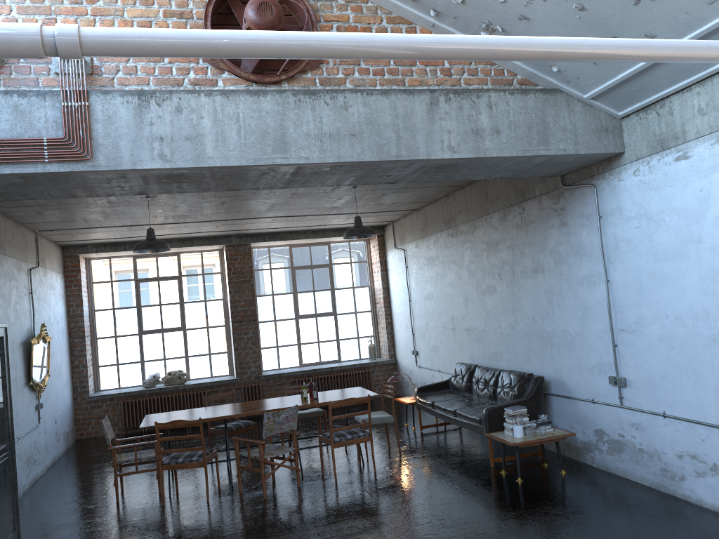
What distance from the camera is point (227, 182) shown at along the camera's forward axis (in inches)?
235

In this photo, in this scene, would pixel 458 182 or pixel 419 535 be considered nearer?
pixel 419 535

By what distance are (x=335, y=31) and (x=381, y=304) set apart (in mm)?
9228

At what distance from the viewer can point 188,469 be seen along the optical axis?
902 centimetres

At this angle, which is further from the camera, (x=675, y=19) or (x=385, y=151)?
(x=385, y=151)

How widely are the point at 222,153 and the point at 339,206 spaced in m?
5.75

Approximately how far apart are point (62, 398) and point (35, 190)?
7.23 m

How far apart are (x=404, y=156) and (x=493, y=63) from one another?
1.43 meters

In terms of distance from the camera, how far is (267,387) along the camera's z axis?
44.1 feet

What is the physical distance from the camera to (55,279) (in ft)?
38.5

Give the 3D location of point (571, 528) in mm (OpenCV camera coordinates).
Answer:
(1867, 2280, 5472)

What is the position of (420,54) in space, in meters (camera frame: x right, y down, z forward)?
(0.23, -0.82, 2.36)

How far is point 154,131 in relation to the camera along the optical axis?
17.0 ft

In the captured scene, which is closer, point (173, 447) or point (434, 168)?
point (434, 168)

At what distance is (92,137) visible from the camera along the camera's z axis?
504 cm

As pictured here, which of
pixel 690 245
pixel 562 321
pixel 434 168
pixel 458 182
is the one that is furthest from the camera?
pixel 458 182

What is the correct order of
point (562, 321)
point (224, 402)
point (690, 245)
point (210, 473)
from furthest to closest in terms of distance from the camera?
1. point (224, 402)
2. point (210, 473)
3. point (562, 321)
4. point (690, 245)

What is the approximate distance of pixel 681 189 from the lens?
566 centimetres

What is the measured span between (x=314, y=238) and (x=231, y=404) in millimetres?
5721

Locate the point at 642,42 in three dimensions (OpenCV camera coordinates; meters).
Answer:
(1.19, -0.95, 2.61)

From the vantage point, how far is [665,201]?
5853mm

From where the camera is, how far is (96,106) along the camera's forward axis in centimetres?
507

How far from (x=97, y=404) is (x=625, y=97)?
11.1 meters
